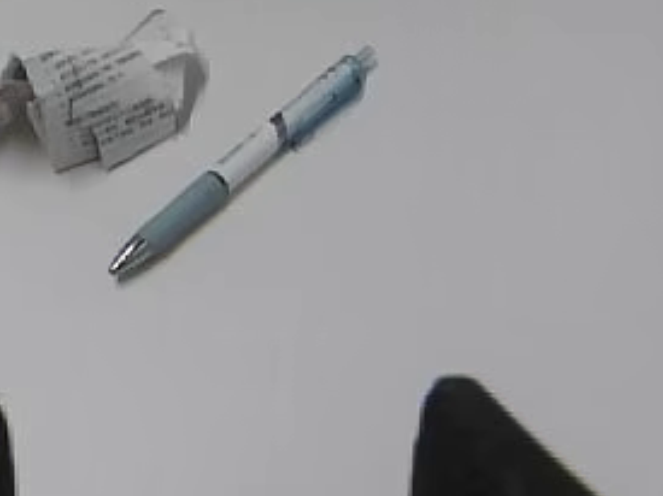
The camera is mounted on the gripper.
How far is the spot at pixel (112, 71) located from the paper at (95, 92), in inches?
0.4

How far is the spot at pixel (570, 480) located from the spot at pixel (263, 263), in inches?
12.2

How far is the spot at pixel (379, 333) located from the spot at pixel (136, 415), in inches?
3.3

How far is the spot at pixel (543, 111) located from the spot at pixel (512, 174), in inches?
1.4

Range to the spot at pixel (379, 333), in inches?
15.5

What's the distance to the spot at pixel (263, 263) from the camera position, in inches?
16.0

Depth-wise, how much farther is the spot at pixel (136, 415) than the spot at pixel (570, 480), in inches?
10.6

